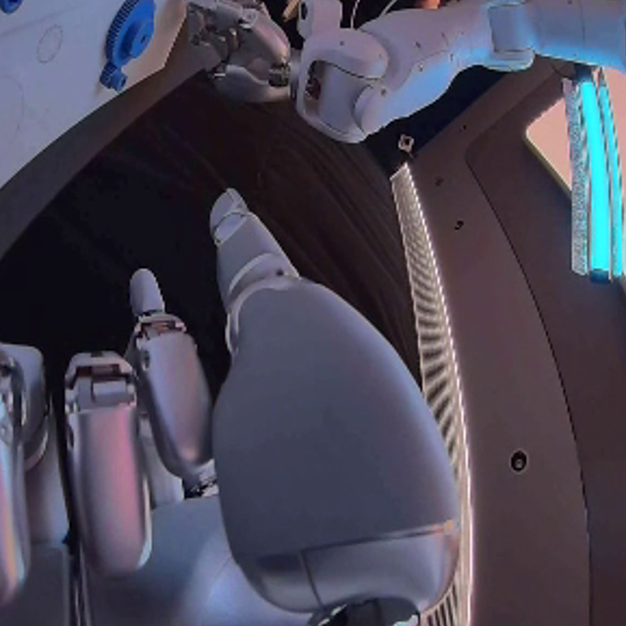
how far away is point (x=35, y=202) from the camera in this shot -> 0.21 m.
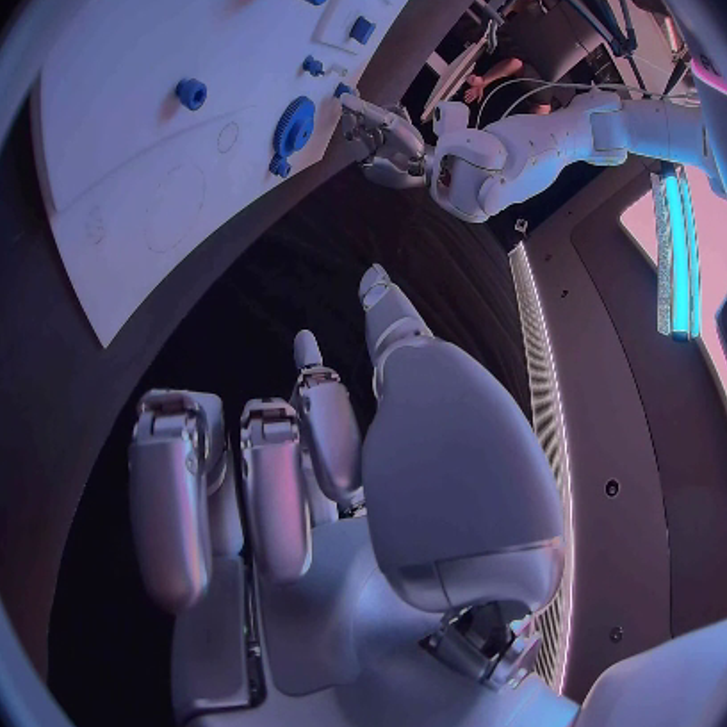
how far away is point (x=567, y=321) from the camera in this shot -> 1.55 m.
